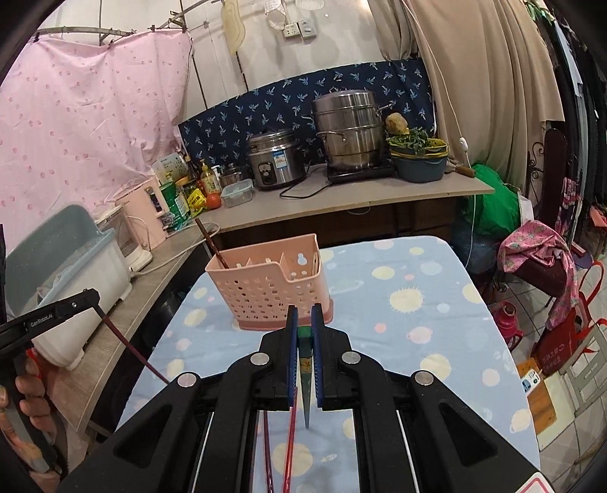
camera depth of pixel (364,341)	345mm
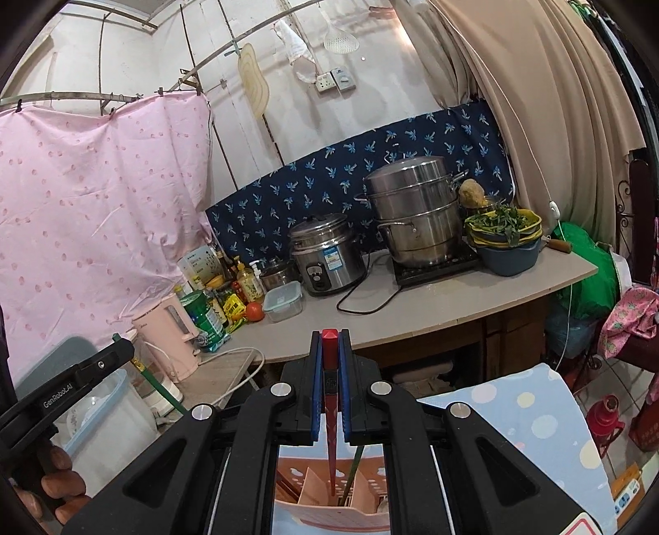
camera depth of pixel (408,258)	779mm
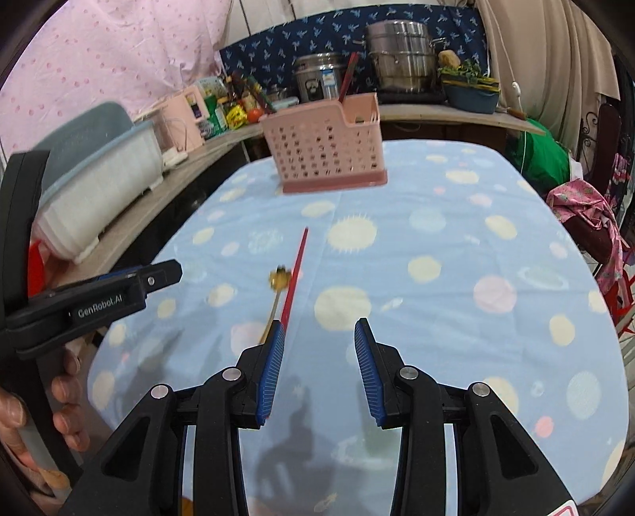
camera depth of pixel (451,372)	159mm
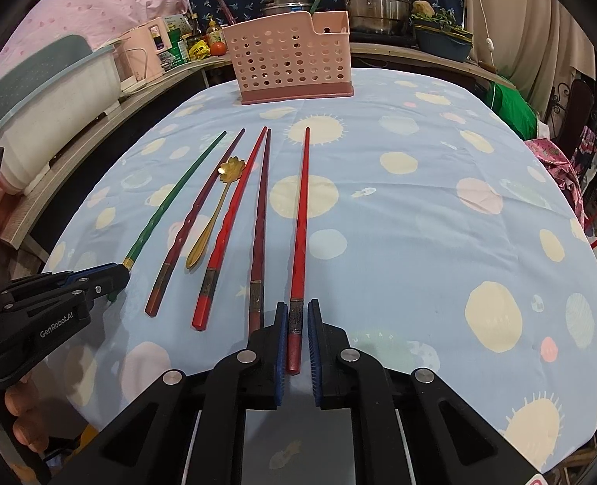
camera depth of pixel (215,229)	176mm
